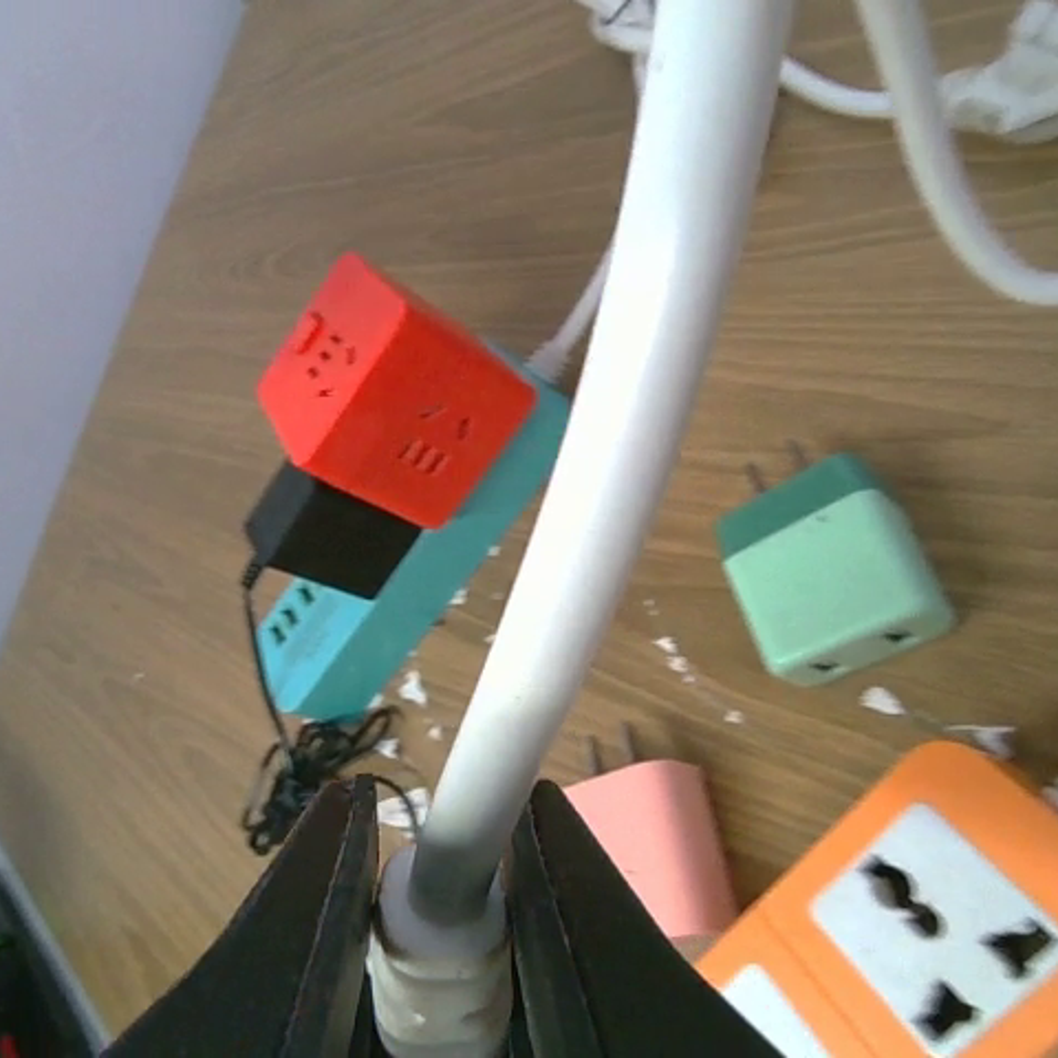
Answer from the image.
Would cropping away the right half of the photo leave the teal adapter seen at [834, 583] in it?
no

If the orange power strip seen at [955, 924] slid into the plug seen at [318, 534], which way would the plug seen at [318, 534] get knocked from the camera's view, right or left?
left

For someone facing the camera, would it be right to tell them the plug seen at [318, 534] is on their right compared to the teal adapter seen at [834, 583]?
yes

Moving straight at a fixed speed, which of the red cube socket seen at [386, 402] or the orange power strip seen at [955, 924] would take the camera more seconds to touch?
the red cube socket

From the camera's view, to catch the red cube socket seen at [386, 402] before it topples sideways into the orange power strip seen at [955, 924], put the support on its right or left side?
right

